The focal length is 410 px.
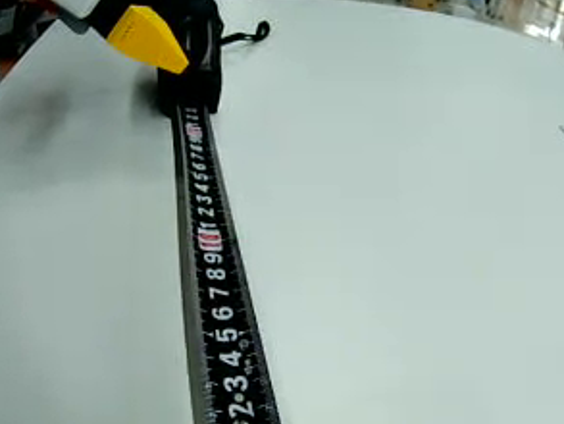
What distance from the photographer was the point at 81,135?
0.255m

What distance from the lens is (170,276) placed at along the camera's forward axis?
0.171m

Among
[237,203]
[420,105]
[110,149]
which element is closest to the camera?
[237,203]

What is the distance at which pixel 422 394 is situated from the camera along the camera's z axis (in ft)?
0.457

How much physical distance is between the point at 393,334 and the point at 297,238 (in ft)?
0.214

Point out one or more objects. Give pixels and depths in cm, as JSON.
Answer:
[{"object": "blade", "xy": [218, 307], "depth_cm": 15.0}]

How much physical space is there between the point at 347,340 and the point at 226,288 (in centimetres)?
5.3

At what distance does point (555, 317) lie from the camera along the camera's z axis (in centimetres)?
17.2

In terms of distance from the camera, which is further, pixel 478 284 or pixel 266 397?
pixel 478 284

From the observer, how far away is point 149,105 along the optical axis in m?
0.291

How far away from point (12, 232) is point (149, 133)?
0.112 metres

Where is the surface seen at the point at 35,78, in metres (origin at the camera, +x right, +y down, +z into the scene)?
(-0.243, -0.141, 0.341)

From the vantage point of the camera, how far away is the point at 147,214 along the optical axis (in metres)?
0.199

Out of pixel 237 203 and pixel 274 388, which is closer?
pixel 274 388

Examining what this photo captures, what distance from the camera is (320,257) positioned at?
187mm

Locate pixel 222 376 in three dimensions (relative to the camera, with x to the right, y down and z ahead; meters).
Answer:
(-0.019, 0.054, 0.125)

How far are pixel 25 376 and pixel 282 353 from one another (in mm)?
102

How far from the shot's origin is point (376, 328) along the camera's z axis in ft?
0.527
